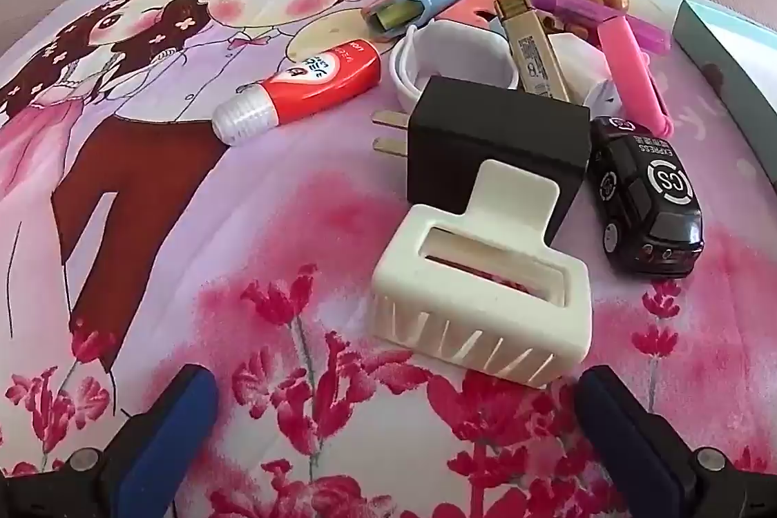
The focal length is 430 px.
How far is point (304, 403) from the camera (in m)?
0.101
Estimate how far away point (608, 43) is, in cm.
15.1
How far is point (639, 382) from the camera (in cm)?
10.3
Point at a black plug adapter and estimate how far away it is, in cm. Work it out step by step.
Pixel: (463, 123)
Opposite edges: (407, 134), (583, 178)
Size in pixels = sqrt((583 - 407)^2 + (178 - 134)^2) = 181 px
Real size: about 5.0 cm
Distance = focal length * real size / size in pixels = 430 * 5.0 / 181 = 11.9 cm
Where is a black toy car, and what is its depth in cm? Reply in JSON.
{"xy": [650, 211], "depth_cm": 11.1}
